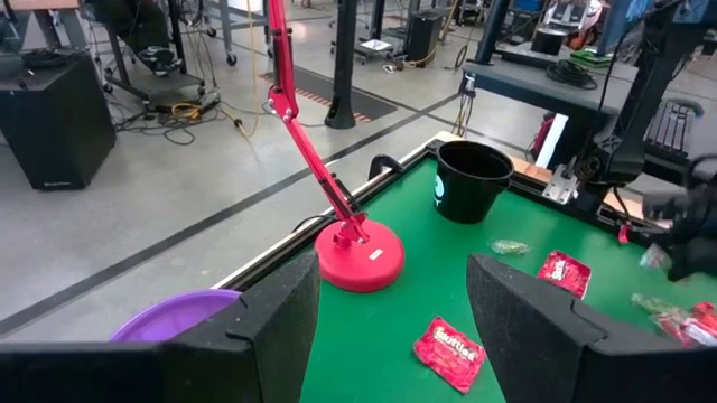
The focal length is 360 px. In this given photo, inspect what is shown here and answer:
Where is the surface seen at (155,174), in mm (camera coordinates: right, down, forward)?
(-1266, -189, 2209)

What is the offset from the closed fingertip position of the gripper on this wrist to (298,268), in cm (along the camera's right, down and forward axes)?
(-2.6, -0.3, -1.7)

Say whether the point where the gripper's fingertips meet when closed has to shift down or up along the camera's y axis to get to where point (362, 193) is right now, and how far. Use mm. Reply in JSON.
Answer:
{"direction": "up", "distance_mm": 43}

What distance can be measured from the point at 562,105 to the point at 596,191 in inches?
15.06

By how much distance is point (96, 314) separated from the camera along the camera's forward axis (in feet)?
4.63

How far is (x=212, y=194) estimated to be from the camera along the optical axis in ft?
6.90

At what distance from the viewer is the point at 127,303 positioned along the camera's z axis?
146.0cm

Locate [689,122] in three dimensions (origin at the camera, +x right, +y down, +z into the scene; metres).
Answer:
(0.942, -0.237, 1.032)

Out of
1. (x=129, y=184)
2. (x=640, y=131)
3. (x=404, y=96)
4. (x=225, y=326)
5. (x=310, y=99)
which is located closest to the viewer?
(x=225, y=326)

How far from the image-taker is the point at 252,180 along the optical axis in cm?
224.2

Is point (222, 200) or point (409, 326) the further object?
point (222, 200)

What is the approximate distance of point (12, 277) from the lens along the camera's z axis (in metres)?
1.52

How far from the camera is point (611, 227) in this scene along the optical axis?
0.72 metres

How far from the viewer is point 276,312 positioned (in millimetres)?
68

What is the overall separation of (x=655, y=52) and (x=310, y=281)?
0.75 meters

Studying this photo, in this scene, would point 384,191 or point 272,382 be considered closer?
point 272,382

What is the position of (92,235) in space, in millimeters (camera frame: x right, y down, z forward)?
(-1317, 150, 1756)

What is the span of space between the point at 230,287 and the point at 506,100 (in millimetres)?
3884

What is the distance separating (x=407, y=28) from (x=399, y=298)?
4.45 m

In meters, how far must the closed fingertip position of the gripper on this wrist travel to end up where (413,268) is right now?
0.50

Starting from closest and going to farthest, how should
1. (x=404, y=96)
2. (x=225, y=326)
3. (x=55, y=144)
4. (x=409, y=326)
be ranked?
(x=225, y=326), (x=409, y=326), (x=55, y=144), (x=404, y=96)

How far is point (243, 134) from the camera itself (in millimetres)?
2702

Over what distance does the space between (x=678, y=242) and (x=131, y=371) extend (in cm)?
69.3

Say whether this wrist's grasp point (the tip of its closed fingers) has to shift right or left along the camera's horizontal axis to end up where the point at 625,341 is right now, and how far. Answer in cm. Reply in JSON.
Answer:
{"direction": "right", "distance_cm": 3.3}

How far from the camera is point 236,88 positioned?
341.3 cm

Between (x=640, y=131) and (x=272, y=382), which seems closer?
(x=272, y=382)

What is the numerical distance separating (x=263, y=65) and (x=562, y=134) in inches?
142.86
